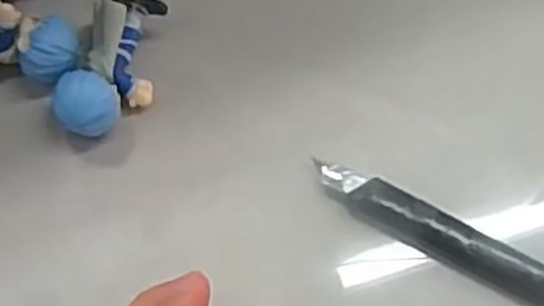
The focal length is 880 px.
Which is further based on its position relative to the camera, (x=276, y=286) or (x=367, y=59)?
(x=367, y=59)

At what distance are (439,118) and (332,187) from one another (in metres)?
0.06

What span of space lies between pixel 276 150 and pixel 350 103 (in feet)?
0.13

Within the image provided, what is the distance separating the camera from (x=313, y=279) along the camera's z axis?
1.133ft

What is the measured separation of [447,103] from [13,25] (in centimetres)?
18.4

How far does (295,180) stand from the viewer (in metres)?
0.36

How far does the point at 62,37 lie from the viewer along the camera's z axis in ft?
1.17

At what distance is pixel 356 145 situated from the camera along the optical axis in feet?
1.20

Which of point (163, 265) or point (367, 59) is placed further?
point (367, 59)

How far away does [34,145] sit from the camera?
0.37 metres

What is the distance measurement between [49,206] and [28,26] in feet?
0.24

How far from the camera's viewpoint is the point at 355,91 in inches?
14.88

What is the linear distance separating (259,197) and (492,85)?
11.3 centimetres

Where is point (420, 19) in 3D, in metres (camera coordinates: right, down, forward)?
(0.067, -0.060, 0.393)

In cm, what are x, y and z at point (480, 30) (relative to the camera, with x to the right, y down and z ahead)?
(9.3, -5.5, 39.3)

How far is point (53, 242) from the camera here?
0.35 metres

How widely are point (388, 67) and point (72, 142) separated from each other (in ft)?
0.46

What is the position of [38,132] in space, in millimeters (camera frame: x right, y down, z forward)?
(-99, -9, 369)

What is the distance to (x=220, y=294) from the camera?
344 mm

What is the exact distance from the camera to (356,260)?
1.137 ft
